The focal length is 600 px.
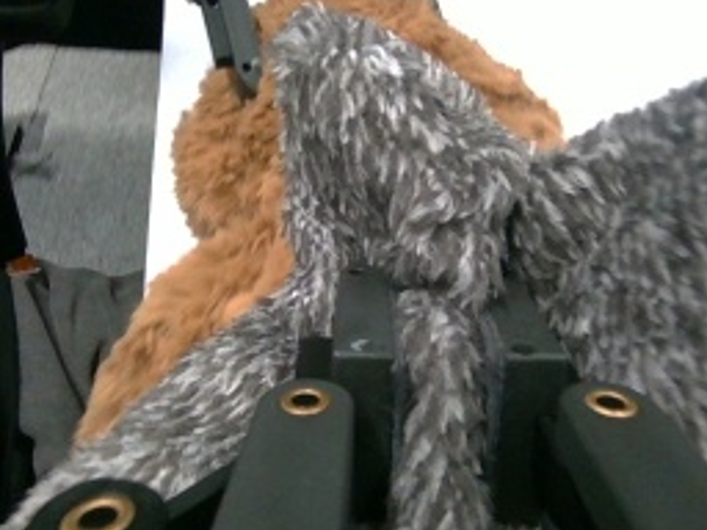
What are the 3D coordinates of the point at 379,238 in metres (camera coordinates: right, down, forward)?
(0.004, -0.004, 0.100)

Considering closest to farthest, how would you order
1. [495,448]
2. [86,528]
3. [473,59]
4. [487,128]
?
[86,528] < [495,448] < [487,128] < [473,59]

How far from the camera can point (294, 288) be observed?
113mm

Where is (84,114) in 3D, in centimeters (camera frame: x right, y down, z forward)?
(-63.6, -35.6, 142.1)

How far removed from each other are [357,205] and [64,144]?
4.690 feet

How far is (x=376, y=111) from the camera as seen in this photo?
98mm

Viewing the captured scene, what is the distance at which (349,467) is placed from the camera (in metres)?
0.06

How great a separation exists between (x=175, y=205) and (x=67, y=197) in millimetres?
1085

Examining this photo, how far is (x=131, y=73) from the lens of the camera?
1526mm

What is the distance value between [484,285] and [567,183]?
2.4cm

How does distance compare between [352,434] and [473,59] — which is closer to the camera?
[352,434]

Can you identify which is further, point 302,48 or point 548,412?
point 302,48

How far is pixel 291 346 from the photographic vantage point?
10.2cm

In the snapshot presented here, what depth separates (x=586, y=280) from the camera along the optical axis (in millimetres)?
94

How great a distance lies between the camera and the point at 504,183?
9.4 cm

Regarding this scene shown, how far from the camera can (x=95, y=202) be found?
123.5 centimetres

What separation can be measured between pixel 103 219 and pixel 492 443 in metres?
1.24

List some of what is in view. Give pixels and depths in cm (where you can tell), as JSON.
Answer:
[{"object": "brown plush", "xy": [222, 180]}, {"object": "grey fuzzy garment", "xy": [440, 332], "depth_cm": 8.5}]
